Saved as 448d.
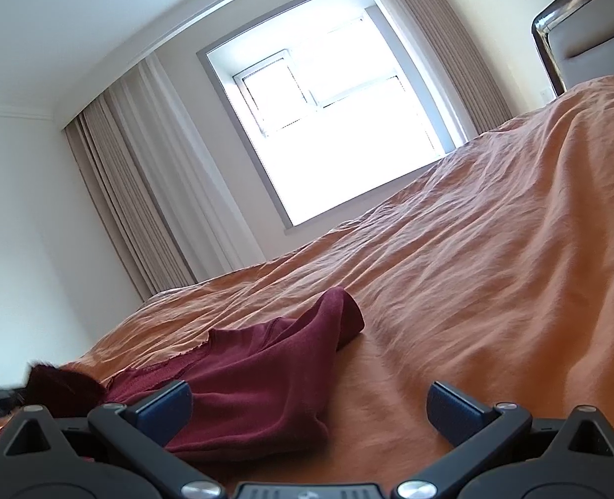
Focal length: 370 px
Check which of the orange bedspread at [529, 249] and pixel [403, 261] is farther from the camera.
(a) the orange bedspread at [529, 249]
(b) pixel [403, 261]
(b) pixel [403, 261]
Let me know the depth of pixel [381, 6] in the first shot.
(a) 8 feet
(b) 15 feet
(a) 8 feet
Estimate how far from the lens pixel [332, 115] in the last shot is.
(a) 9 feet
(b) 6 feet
(a) 9 feet
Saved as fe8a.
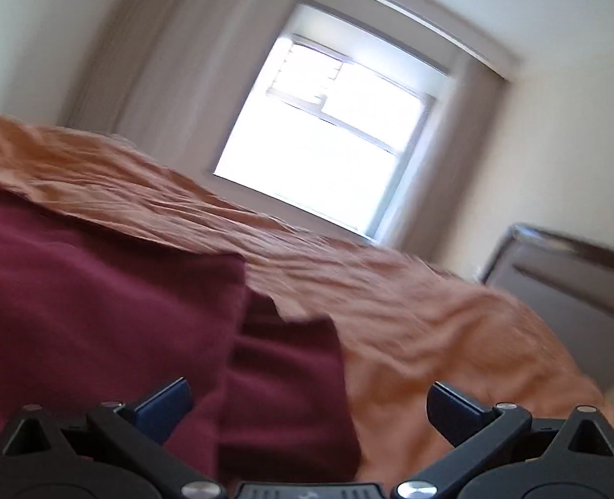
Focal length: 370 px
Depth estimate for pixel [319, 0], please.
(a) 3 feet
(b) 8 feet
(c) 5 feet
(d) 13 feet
(b) 8 feet
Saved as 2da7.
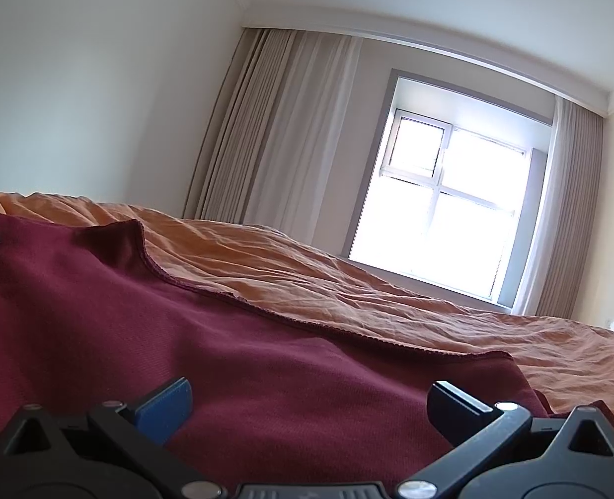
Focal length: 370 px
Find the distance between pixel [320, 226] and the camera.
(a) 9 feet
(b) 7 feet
(a) 9 feet
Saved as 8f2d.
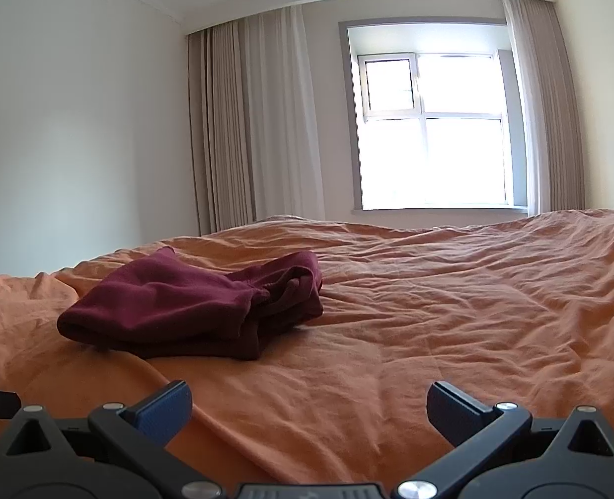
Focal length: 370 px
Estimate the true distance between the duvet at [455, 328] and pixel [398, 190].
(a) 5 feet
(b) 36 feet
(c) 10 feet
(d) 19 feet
(c) 10 feet
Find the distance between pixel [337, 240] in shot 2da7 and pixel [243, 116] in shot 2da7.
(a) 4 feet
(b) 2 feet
(a) 4 feet
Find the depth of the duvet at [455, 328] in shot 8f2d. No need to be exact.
1 foot
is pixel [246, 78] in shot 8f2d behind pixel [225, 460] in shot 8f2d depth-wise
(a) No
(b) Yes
(b) Yes
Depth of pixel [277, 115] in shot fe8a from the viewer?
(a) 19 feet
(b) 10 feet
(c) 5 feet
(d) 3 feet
(b) 10 feet
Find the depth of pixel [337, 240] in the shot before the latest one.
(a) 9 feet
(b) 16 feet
(a) 9 feet
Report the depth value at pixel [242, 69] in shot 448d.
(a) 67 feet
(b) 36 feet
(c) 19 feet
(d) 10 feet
(d) 10 feet
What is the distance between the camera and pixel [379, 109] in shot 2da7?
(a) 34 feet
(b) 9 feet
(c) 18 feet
(b) 9 feet
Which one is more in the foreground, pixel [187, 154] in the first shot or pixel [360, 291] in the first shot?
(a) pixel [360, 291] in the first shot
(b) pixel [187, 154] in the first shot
(a) pixel [360, 291] in the first shot
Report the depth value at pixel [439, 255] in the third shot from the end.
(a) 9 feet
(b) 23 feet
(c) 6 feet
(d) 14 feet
(a) 9 feet
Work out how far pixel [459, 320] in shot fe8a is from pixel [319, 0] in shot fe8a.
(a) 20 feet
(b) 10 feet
(b) 10 feet
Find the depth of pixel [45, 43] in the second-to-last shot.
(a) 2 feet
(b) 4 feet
(b) 4 feet
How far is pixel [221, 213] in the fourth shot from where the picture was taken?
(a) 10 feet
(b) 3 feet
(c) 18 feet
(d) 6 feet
(a) 10 feet
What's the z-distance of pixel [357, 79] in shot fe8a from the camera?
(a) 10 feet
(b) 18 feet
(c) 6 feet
(a) 10 feet
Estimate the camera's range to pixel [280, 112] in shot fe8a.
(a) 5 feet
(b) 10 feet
(b) 10 feet
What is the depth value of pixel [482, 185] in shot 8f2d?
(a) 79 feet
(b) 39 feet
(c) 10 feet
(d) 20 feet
(c) 10 feet
